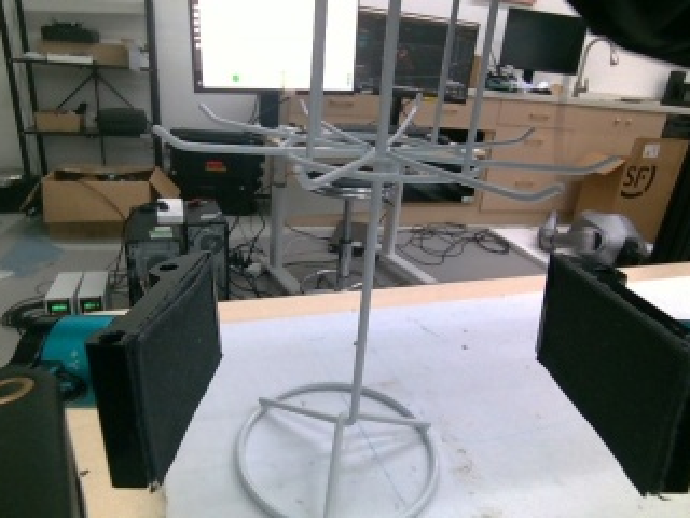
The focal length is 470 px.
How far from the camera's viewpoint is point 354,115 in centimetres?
260.7

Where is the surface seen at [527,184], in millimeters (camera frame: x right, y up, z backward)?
(1191, 488, -3082)

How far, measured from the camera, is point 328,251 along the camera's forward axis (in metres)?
2.463

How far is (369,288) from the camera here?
0.271 meters

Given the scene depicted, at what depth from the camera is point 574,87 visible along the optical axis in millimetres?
3405

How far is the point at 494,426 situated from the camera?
36.1cm

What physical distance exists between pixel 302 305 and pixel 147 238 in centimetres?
110.7

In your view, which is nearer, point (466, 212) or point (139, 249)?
point (139, 249)

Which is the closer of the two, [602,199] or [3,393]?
[3,393]

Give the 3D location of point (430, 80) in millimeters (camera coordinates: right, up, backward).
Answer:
(368, 772, -2030)

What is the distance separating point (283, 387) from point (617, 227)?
2.705 metres

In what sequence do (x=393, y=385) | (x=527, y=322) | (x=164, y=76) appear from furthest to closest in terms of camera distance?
(x=164, y=76)
(x=527, y=322)
(x=393, y=385)

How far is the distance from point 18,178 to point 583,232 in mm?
3232

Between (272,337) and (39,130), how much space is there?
2.798 meters

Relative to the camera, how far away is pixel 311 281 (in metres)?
2.053

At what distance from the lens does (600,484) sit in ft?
1.032

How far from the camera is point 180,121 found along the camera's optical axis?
9.628 feet
